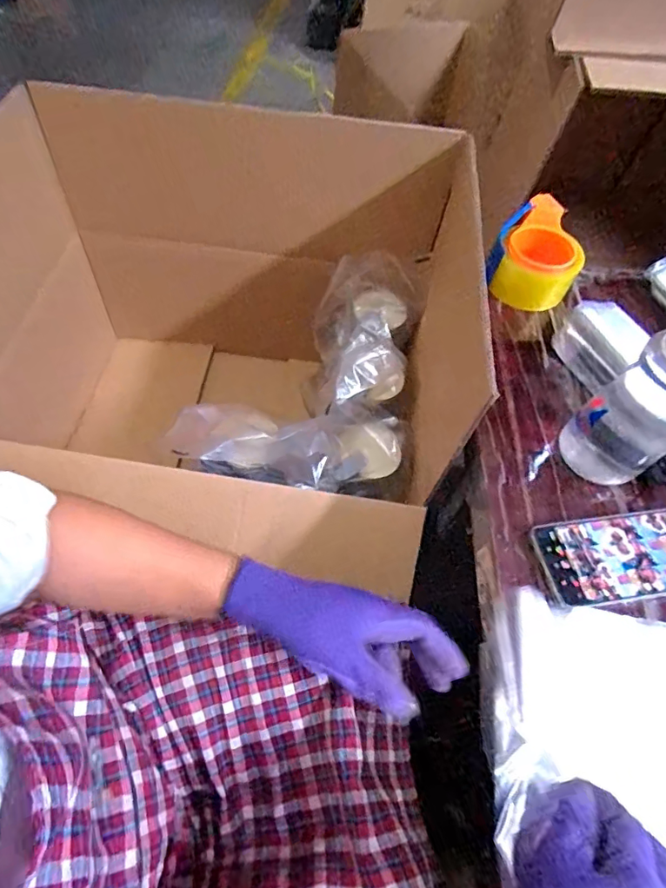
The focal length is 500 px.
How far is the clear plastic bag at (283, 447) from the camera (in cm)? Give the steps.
Endpoints: (163, 444), (402, 449)
True span ≈ 32.1 cm
Apparent span = √((402 - 163)² + (449 - 444)²) = 239 px
Distance from the camera = focal length · true span / apparent span = 500 · 32.1 / 239 = 67.2 cm
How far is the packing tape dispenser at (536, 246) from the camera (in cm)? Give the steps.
Endpoints: (539, 194), (539, 313)
True span ≈ 15.2 cm
Apparent span = 313 - 194 = 119 px
Distance from the camera = focal length · true span / apparent span = 500 · 15.2 / 119 = 63.9 cm
